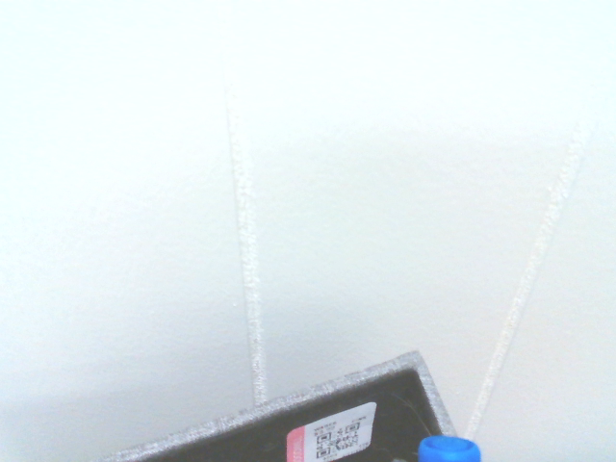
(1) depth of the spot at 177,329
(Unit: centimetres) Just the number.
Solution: 28.5
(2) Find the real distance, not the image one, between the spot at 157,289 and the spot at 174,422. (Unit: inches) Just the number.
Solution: 3.1
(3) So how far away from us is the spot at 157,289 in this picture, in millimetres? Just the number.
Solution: 272
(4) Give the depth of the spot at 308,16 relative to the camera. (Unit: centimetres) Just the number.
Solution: 22.4
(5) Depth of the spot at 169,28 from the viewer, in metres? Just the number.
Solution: 0.216
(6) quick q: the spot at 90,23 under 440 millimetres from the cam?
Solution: Yes.
